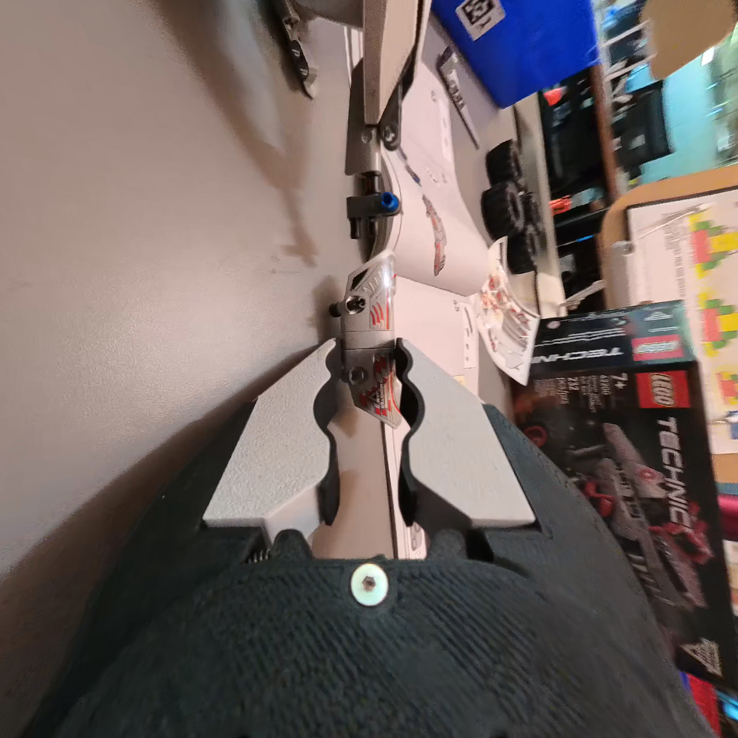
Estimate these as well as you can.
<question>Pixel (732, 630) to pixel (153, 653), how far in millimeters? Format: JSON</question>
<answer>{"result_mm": 400}</answer>
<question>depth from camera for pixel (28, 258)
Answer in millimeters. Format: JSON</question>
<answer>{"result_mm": 81}</answer>
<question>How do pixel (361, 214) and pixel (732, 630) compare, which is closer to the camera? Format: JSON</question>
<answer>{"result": "pixel (361, 214)"}</answer>
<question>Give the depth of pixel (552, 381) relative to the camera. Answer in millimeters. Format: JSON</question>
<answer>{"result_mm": 302}</answer>
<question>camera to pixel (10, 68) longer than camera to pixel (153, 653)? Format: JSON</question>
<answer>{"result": true}</answer>
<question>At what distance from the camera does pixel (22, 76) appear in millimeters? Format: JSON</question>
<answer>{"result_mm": 84}</answer>
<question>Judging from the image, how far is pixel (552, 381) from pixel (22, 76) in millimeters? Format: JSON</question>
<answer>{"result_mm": 361}</answer>
